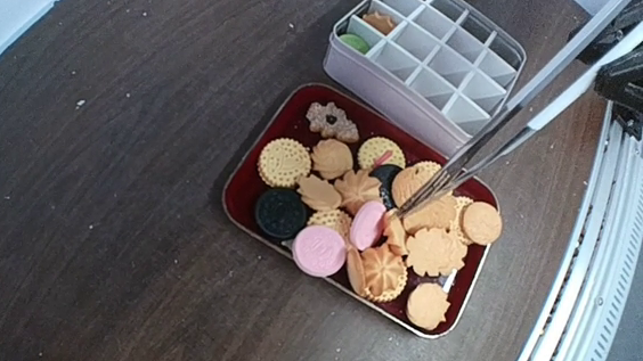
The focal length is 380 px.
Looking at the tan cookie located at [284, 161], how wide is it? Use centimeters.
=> 4.8 centimeters.
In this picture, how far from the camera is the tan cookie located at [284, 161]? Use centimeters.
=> 34.3 centimeters.
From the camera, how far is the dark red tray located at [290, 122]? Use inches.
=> 14.3 inches.
